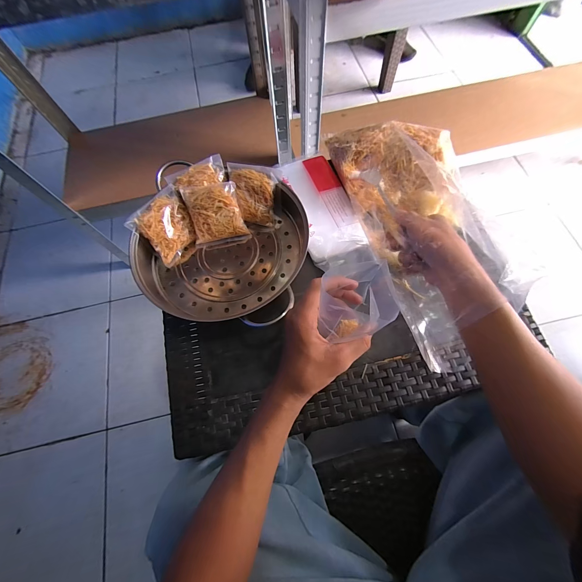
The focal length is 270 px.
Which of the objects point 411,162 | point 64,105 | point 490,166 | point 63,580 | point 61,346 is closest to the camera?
point 411,162

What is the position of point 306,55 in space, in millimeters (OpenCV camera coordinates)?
(29, -430, 489)

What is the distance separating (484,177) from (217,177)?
1.147 m

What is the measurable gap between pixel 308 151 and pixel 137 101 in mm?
1167

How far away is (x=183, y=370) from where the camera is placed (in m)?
0.382

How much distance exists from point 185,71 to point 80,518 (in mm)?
1839

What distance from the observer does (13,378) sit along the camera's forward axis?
83.0 centimetres

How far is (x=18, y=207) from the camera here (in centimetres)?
111.5

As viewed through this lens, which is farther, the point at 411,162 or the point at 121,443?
the point at 121,443

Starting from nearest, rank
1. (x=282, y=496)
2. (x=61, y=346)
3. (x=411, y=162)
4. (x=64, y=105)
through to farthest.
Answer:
1. (x=282, y=496)
2. (x=411, y=162)
3. (x=61, y=346)
4. (x=64, y=105)

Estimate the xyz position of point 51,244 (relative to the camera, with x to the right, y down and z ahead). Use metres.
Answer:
(-0.941, -0.183, 1.052)

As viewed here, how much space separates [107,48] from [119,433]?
2.009 meters

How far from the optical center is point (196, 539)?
0.249 meters

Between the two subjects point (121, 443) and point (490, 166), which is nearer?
point (121, 443)

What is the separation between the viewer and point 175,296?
1.399ft

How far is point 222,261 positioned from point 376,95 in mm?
1315

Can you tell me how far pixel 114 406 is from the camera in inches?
31.48

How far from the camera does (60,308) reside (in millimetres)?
921

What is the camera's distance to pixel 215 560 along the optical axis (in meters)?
0.239

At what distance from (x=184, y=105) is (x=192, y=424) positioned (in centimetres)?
148.1

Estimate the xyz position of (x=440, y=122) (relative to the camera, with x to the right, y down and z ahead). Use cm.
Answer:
(51.9, -58.4, 93.0)

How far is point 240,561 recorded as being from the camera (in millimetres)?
249

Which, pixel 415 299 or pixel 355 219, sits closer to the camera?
pixel 415 299
